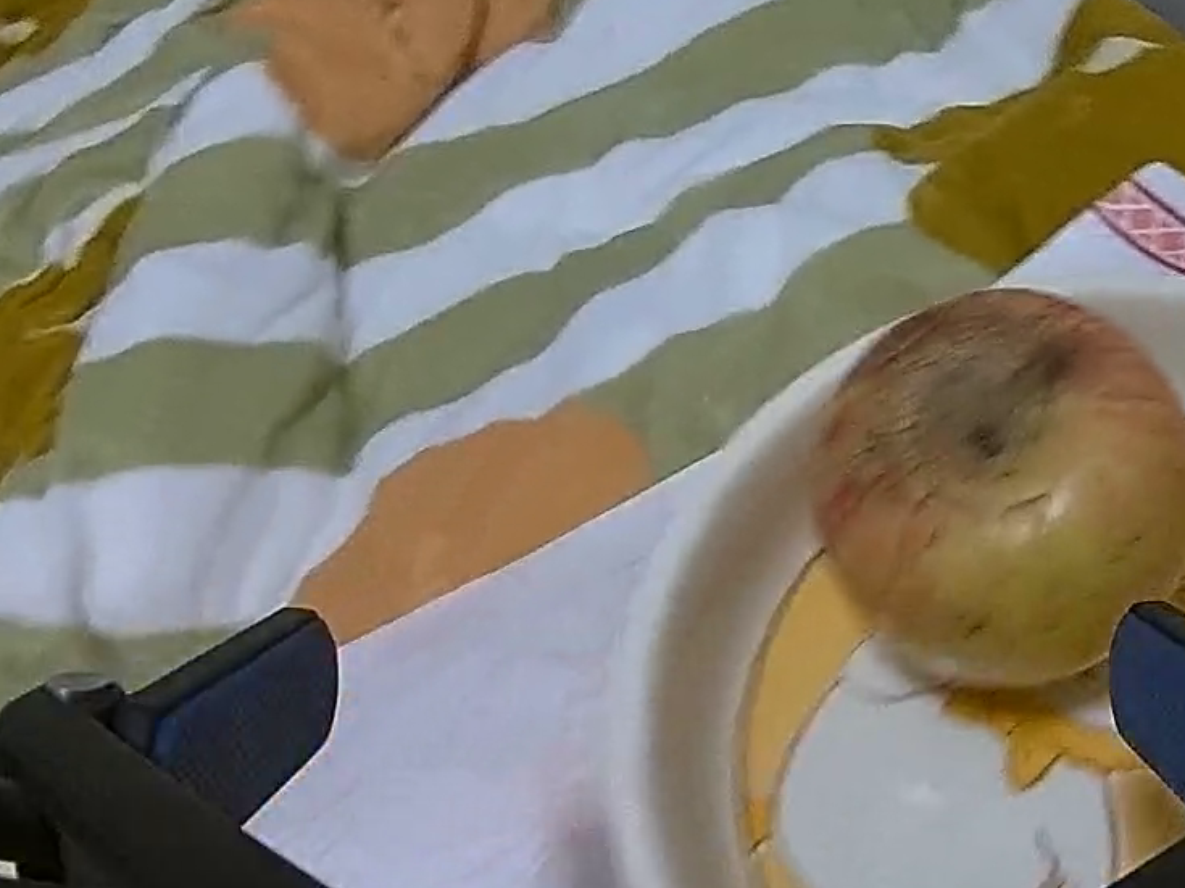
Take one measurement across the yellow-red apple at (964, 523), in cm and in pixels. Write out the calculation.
True size ≈ 6.8 cm
Edge pixels: (863, 618), (1146, 354)
Apparent size = √((1146 − 863)² + (618 − 354)²) = 387 px
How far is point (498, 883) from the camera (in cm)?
21.6
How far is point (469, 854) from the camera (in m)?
0.220
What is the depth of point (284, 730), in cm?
12.7
